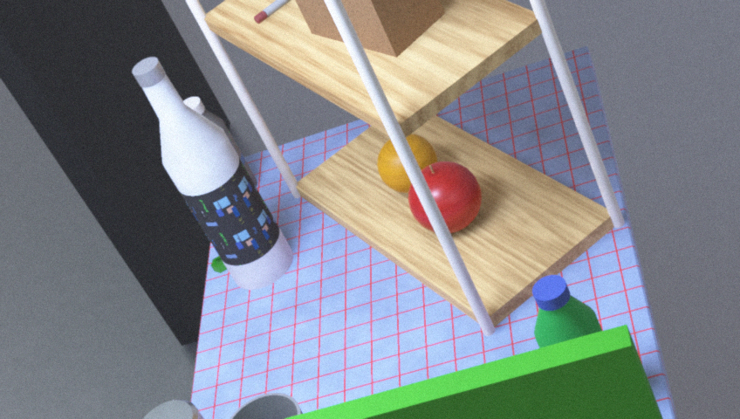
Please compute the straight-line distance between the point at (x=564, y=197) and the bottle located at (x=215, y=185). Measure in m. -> 0.38 meters
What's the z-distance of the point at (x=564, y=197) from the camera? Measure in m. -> 1.50 meters
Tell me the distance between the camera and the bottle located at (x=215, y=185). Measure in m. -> 1.51 meters
